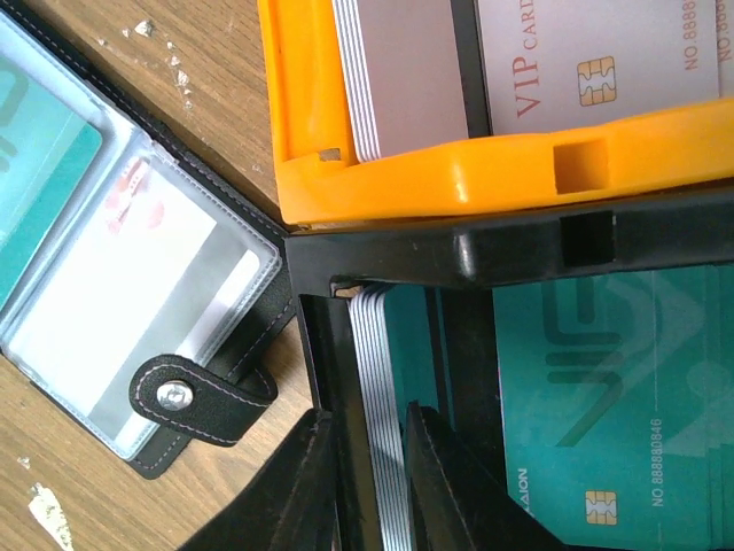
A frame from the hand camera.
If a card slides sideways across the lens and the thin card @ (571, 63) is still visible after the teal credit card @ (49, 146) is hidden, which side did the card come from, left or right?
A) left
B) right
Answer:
A
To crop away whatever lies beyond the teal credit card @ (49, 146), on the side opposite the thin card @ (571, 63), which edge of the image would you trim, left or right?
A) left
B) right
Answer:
A
